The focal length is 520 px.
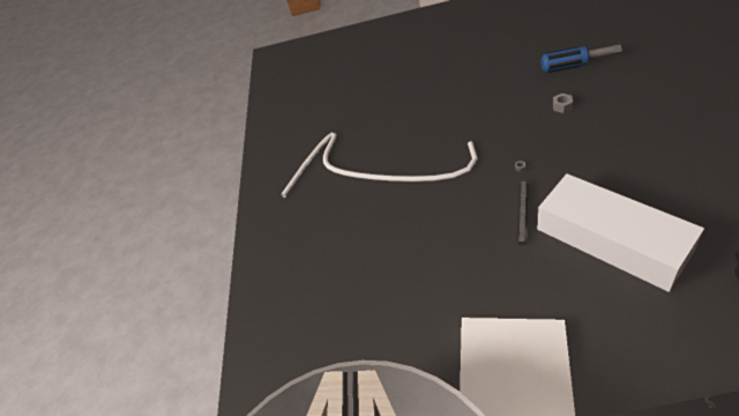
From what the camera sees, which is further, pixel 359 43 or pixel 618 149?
pixel 359 43

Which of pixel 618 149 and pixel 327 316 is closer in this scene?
pixel 327 316

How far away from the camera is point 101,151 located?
2389mm

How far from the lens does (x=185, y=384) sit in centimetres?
151.2

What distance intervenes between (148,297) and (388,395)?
5.247ft

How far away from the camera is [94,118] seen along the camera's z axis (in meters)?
2.60

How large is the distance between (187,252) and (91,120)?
3.898 ft

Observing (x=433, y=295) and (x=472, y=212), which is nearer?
(x=433, y=295)

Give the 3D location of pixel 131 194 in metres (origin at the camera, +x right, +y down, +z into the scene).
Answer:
(-0.977, -0.054, 2.139)

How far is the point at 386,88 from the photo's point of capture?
670 mm

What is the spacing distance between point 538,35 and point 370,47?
22.8cm

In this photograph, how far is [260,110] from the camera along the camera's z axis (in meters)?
0.70

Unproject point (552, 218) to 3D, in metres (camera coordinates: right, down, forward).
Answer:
(0.159, 0.010, 0.454)

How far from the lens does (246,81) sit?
99.51 inches

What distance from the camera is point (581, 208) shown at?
0.45 metres

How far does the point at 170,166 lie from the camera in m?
2.21

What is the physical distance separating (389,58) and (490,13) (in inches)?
6.31
